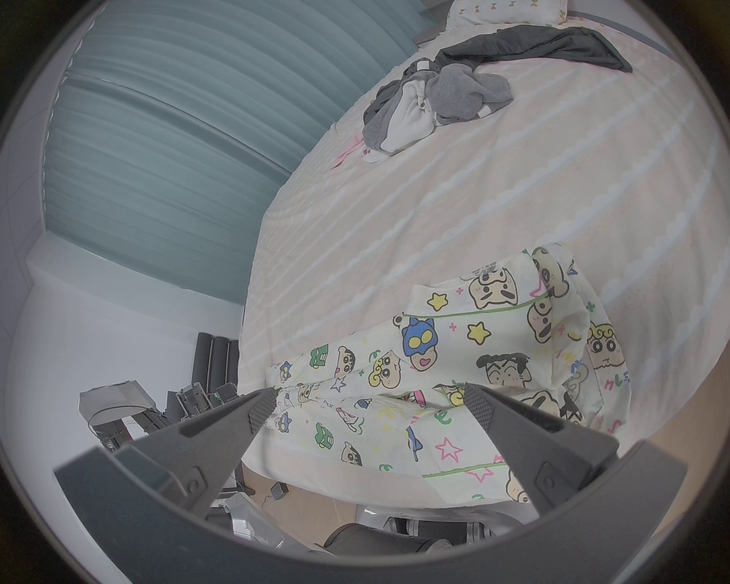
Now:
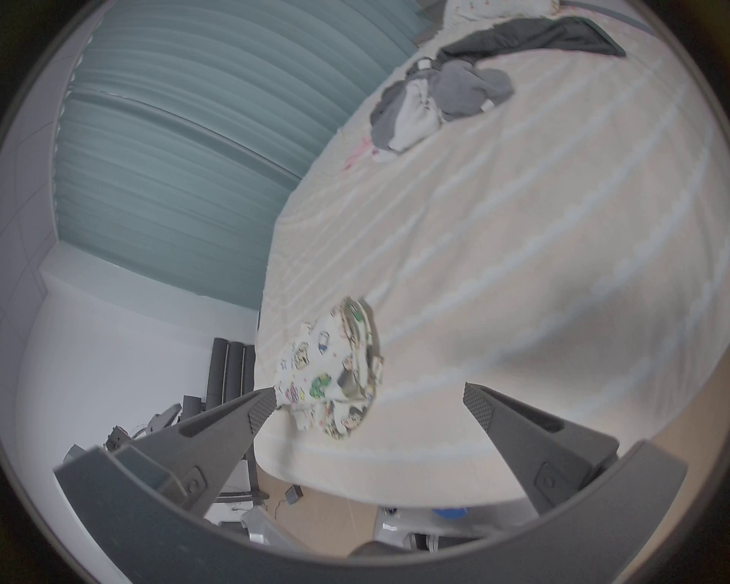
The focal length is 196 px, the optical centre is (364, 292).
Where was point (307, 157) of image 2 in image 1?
[300, 152]
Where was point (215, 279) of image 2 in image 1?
[201, 272]
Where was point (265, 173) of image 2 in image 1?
[255, 166]
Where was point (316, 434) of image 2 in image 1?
[301, 435]
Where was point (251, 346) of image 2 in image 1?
[235, 341]
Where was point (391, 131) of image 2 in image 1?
[383, 132]
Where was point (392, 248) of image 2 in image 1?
[380, 252]
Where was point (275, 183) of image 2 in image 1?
[267, 179]
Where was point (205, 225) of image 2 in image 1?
[191, 217]
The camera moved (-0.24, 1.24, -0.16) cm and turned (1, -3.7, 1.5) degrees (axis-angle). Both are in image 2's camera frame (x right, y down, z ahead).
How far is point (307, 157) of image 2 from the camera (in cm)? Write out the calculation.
In image 1: (300, 152)
Lens distortion: too large to triangulate
Depth by eye ≈ 121.1 cm
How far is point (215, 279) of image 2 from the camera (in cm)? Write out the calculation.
In image 1: (201, 272)
Lens distortion: too large to triangulate
Depth by eye ≈ 176.5 cm
